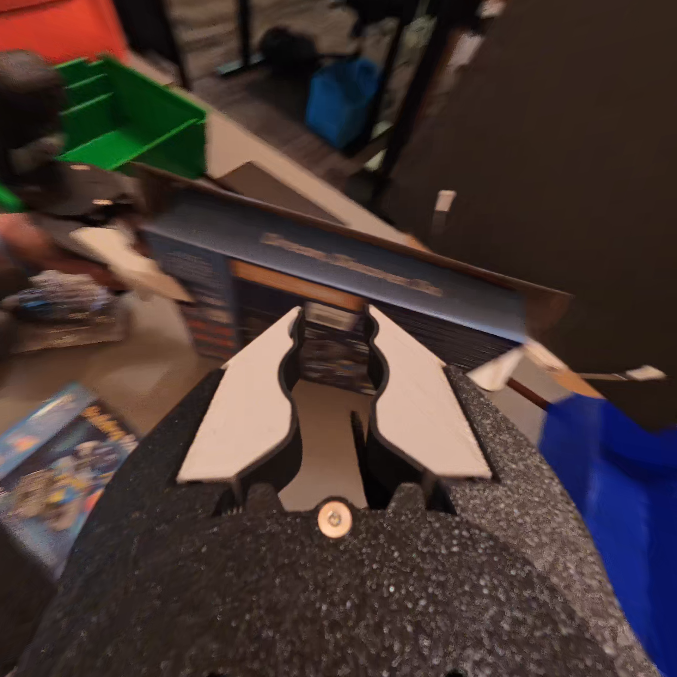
Could you estimate how far the green bin near (139, 124) is from the camera, in m? 0.542 m
Can you tell how far the box near (329, 351) is from the camera, in m? 0.316 m
Tell me if the blue bin near (615, 476) is beyond 0.83 m from the camera. Return a boolean. false
